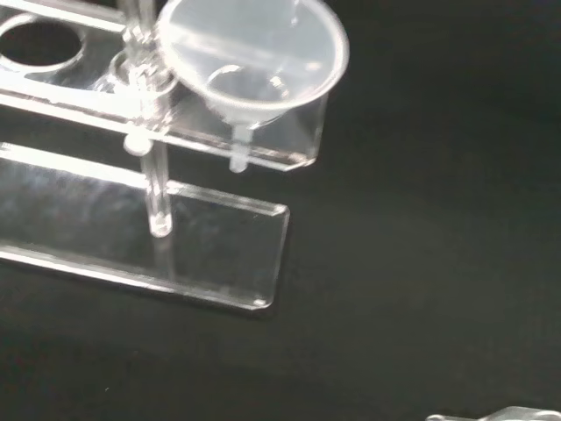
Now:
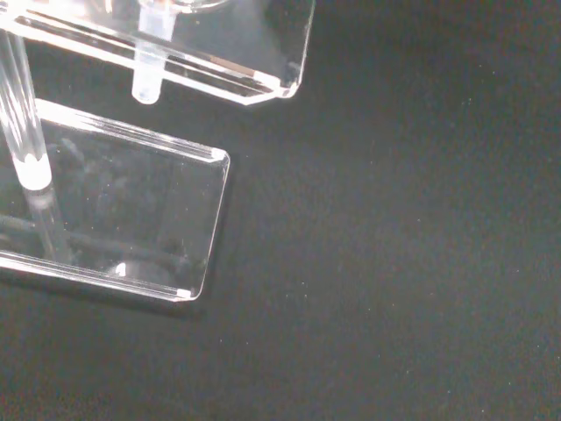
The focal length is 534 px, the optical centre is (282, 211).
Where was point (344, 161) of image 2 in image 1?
[372, 209]
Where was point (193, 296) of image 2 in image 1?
[265, 304]
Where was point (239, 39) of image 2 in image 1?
[284, 137]
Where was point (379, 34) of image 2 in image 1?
[397, 115]
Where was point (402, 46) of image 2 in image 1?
[416, 123]
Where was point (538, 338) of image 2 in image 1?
[534, 337]
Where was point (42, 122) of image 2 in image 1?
[167, 193]
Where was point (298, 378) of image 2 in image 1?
[342, 362]
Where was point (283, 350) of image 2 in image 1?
[331, 342]
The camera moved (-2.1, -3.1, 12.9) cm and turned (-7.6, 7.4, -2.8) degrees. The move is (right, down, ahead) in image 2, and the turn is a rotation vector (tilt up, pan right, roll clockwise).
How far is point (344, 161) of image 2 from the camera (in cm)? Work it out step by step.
In image 1: (372, 209)
Lens distortion: small
Without the rotation = (372, 209) rotated by (7.6, -7.4, 2.8) degrees = (304, 141)
Disparity in x = 304 - 344 = -40 px
Pixels from centre = 304 - 282 = 22 px
Depth = (focal length * move right - pixels from centre * move ahead) / disparity = (534 * (-2.1) - 22 * 12.9) / (-40) = (-1121.4 - 283.8) / (-40) = -1405.2 / (-40) = 35.1 cm
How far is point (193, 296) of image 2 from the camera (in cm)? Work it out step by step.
In image 1: (265, 304)
Lens distortion: small
Without the rotation = (265, 304) rotated by (7.6, -7.4, 2.8) degrees = (193, 230)
Disparity in y = 230 - 296 = -66 px
Pixels from centre = 230 - 211 = 19 px
Depth = (focal length * move down - pixels from centre * move ahead) / disparity = (534 * (-3.1) - 19 * 12.9) / (-66) = (-1655.4 - 245.1) / (-66) = -1900.5 / (-66) = 28.8 cm
